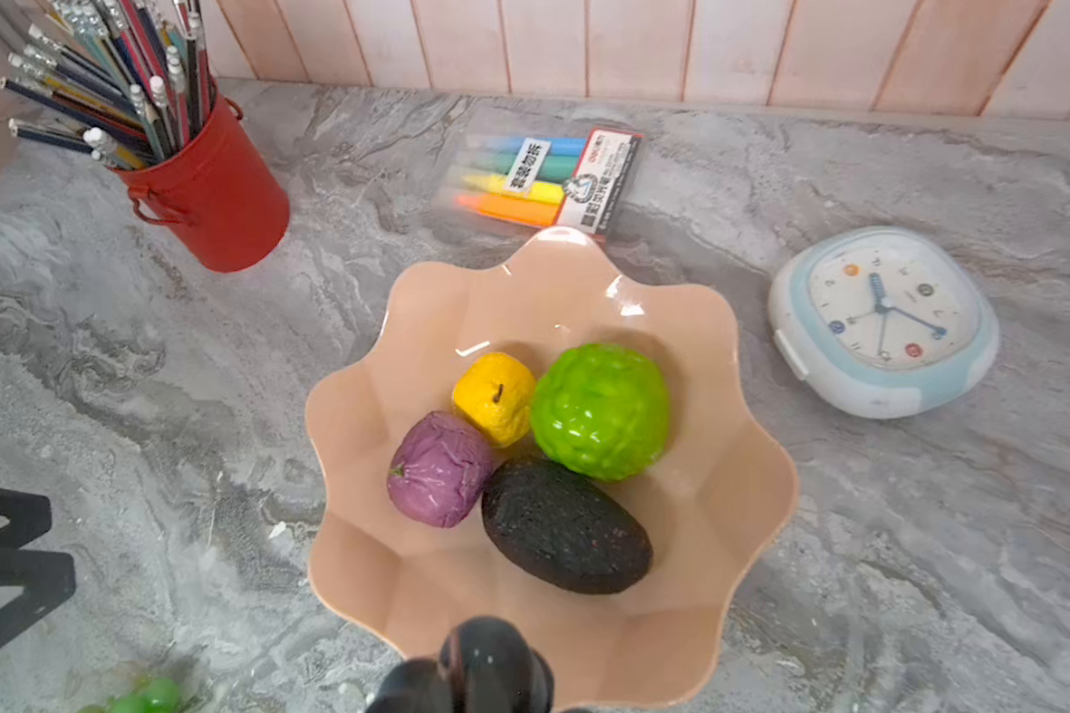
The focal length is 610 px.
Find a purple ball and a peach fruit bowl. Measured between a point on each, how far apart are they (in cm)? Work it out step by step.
Purple ball: at (445, 457), depth ≈ 31.8 cm
Peach fruit bowl: at (402, 575), depth ≈ 33.5 cm
Offset in the image plane ≈ 6.8 cm
Depth offset = 33.5 − 31.8 = 1.7 cm
Straight-line distance = √(offset in the image plane² + depth offset²) = √(6.8² + 1.7²) = 7.0 cm
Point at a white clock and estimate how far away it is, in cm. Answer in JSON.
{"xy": [885, 322], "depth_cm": 33.7}
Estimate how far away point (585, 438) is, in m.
0.306
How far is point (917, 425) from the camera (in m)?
0.337
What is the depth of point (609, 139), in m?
0.450
